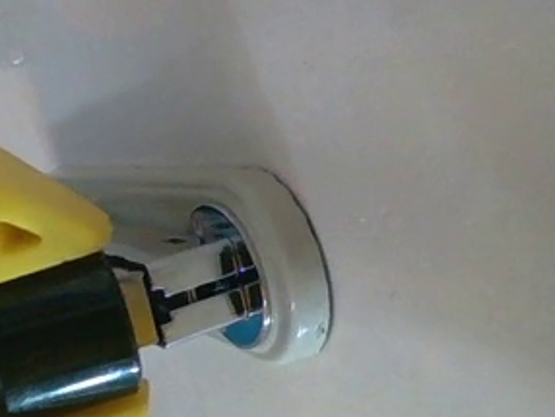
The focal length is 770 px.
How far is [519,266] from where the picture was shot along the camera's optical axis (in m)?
0.090

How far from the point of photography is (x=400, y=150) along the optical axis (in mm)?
104

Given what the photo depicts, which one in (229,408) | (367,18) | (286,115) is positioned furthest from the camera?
(229,408)

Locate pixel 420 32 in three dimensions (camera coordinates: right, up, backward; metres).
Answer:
(0.018, 0.021, -0.094)

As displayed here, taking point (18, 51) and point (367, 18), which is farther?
point (18, 51)

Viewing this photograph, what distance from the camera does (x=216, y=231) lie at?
0.138m

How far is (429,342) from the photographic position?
4.33 inches

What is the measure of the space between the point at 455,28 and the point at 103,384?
0.072 m

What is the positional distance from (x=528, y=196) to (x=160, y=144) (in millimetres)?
109

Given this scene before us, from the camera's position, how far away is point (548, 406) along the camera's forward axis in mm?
92

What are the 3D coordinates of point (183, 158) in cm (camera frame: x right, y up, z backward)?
(-2.0, 1.1, -16.9)

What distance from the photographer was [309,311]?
0.131m

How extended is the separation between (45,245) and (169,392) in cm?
12.8

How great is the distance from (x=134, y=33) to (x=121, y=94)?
2.2cm

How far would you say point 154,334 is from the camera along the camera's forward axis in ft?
0.413

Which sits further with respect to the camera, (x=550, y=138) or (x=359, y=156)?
(x=359, y=156)

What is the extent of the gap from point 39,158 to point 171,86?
0.437ft

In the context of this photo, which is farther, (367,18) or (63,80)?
(63,80)

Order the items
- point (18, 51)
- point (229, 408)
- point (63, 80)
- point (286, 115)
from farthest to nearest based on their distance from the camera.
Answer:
1. point (18, 51)
2. point (63, 80)
3. point (229, 408)
4. point (286, 115)

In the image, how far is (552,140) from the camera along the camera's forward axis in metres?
0.081

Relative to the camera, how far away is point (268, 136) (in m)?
0.134

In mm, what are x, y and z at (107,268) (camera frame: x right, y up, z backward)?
(-26, -9, -118)

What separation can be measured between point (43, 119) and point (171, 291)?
150 mm
